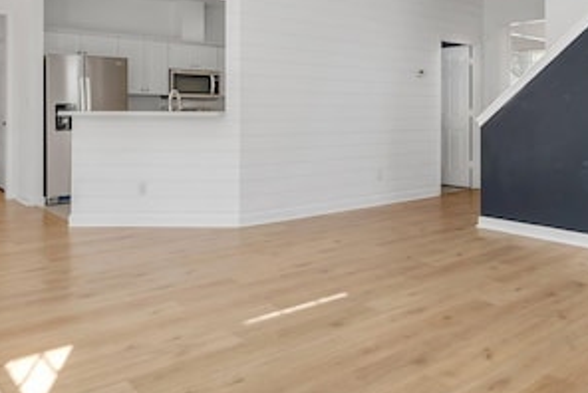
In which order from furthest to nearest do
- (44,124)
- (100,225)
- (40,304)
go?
(44,124) → (100,225) → (40,304)

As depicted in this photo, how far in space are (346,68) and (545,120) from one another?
94.1 inches

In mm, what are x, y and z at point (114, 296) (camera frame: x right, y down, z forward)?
(-1056, 576, 3810)

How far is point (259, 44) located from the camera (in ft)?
18.1

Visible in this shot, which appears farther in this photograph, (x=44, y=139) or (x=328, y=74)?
(x=44, y=139)

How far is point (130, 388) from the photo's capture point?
264 cm

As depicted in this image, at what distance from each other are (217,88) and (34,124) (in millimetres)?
2339

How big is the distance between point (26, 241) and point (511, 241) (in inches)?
166

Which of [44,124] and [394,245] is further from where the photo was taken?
[44,124]

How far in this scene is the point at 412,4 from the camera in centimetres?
667

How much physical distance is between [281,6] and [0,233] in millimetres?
3360

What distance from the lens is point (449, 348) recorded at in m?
2.78

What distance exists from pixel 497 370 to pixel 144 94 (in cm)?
671

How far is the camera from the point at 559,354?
8.63 feet

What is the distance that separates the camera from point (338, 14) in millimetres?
6043

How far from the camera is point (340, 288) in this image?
3731 mm

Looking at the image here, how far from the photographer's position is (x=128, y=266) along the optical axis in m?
4.46

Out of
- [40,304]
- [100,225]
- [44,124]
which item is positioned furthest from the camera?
[44,124]

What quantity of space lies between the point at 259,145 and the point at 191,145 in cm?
64

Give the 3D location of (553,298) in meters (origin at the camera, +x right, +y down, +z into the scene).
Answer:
(1.59, 0.63, 3.34)

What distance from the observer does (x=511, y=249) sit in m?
4.50

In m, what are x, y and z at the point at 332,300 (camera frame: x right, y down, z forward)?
(0.26, 0.61, 3.52)

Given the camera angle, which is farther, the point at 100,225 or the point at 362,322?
the point at 100,225
